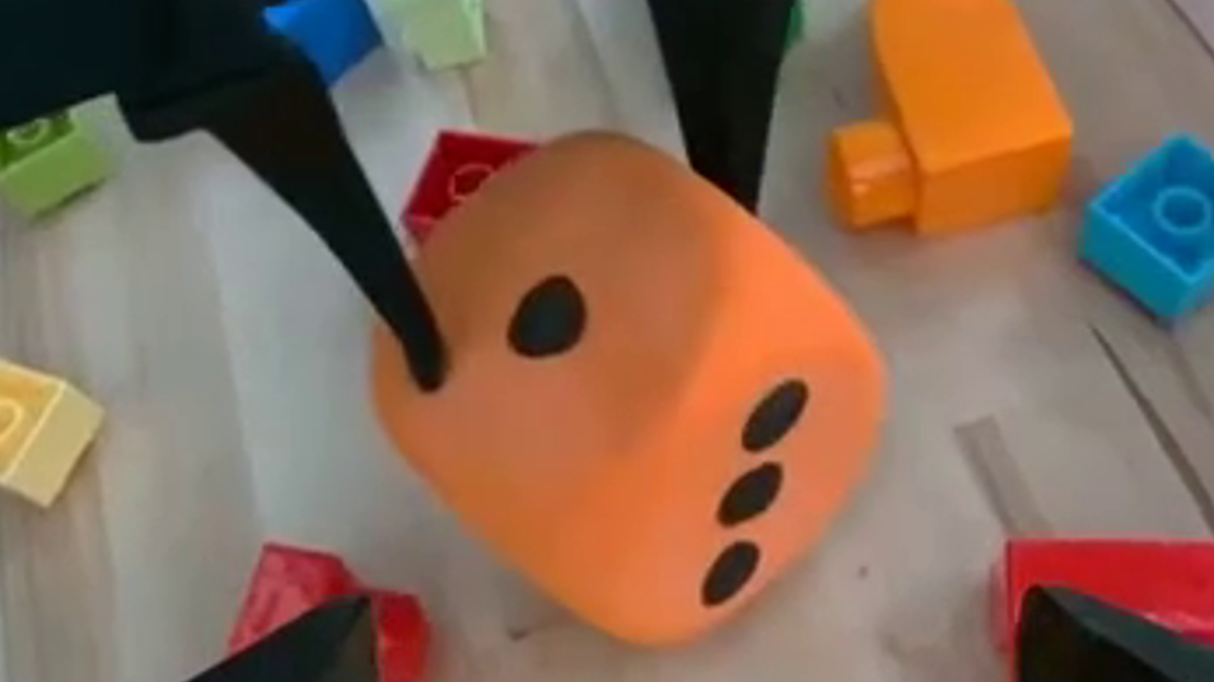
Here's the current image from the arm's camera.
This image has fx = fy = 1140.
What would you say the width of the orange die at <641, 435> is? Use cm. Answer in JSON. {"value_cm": 10}
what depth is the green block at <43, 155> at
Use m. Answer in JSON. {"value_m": 0.35}
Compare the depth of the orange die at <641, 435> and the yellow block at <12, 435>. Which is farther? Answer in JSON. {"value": "yellow block"}
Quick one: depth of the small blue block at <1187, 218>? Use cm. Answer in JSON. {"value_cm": 28}
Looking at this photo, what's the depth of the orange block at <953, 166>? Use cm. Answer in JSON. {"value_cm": 28}
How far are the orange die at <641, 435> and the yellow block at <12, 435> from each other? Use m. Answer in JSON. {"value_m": 0.20}
